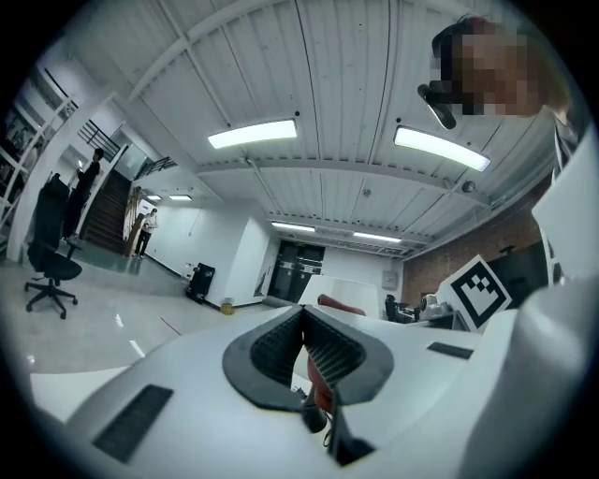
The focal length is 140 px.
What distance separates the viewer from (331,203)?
302.3 centimetres

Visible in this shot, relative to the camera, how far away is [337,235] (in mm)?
4367

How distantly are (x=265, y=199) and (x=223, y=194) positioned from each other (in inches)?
49.33

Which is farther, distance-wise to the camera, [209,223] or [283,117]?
[209,223]

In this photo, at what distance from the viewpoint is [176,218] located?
375.0 cm

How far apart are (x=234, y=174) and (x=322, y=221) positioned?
2443 mm

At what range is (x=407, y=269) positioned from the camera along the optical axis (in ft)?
13.31

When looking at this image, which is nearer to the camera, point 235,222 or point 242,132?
point 242,132

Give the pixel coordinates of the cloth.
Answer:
(339, 305)

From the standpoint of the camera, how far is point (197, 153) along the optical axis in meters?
2.20

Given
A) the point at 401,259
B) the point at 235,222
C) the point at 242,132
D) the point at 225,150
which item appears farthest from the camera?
the point at 401,259

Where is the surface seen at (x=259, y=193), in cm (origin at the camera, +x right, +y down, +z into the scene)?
(-96.5, -105.5, 320.6)

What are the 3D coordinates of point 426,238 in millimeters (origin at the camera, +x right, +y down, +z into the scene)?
(3422, 20, 3084)

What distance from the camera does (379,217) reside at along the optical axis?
9.988 ft

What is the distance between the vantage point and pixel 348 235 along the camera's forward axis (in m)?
4.25

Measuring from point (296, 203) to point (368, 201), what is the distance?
1631 mm

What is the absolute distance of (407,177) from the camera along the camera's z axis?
1.68 m

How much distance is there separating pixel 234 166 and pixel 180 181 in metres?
2.39
